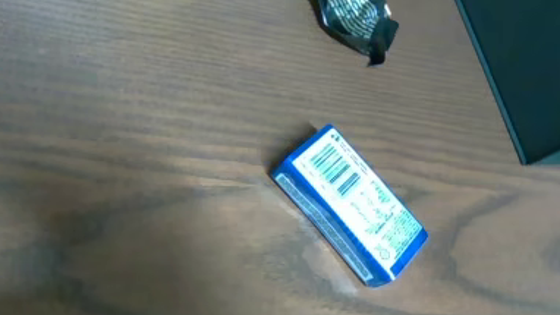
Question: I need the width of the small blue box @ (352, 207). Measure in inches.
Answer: 1.5 inches

